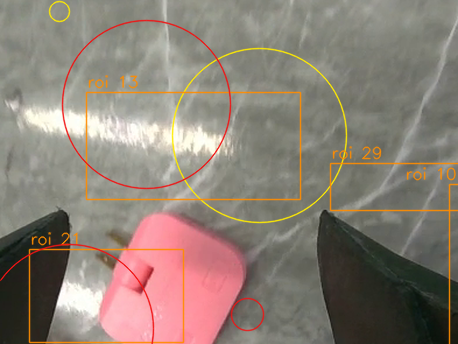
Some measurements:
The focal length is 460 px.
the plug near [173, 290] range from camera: 212 mm
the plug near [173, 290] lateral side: left
